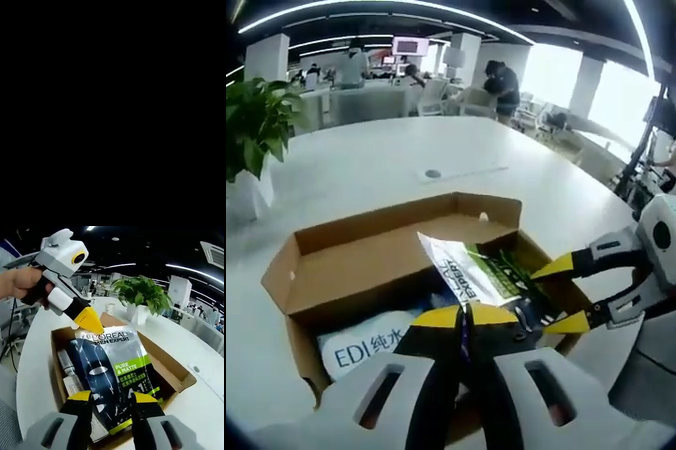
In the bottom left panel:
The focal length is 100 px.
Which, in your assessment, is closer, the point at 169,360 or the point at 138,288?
the point at 169,360

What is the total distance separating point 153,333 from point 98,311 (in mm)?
439

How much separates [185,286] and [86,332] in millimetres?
5751

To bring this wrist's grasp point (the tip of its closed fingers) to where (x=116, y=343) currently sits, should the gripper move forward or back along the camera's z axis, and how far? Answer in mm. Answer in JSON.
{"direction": "forward", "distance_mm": 33}

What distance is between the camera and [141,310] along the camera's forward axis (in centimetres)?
55.7

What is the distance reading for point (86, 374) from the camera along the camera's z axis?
0.118m

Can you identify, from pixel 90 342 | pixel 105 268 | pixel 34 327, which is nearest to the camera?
pixel 90 342

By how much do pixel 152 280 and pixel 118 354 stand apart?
19.54 inches

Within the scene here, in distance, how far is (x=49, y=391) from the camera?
0.561ft

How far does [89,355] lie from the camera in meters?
0.131

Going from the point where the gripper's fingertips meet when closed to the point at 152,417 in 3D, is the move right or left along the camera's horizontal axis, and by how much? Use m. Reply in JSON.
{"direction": "right", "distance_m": 0.020}

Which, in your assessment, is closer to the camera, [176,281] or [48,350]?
[48,350]

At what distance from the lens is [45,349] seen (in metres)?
0.296

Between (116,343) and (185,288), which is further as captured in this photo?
(185,288)

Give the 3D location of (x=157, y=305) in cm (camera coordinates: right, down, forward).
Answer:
(26.9, -19.7, 52.8)

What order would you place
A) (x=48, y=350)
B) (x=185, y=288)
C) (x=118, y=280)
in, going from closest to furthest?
(x=48, y=350), (x=118, y=280), (x=185, y=288)

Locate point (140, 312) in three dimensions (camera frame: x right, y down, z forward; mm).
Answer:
(171, -154, 571)

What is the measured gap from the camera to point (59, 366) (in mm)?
196

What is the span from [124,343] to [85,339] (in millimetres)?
63

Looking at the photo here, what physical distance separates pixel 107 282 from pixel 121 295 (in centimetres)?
637.2

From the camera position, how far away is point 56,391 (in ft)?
0.574

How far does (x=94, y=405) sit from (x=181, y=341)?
60.7cm

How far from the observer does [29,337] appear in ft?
1.124

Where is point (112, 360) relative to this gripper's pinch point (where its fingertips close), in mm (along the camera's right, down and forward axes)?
(-10, -33, 18)

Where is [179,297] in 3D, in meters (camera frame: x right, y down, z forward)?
(3.480, -2.228, 3.976)

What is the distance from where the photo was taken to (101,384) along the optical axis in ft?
0.388

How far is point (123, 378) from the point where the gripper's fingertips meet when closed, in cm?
1.4
